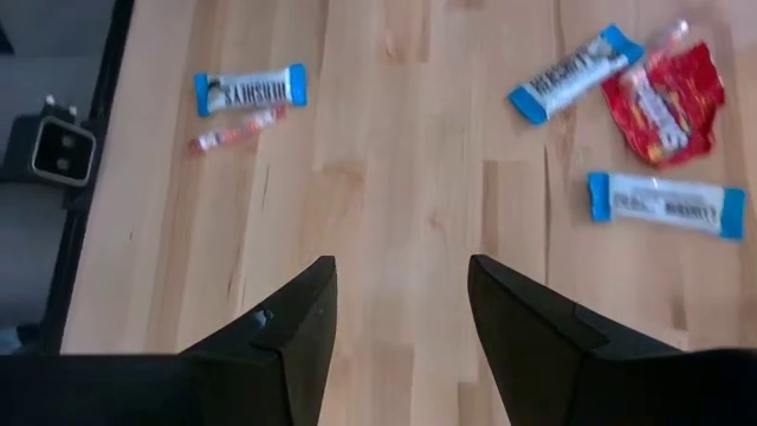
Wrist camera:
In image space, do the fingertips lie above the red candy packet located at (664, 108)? no
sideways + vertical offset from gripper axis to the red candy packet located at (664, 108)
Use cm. right 18.9 and up 2.9
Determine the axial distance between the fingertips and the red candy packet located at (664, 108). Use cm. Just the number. 17.7
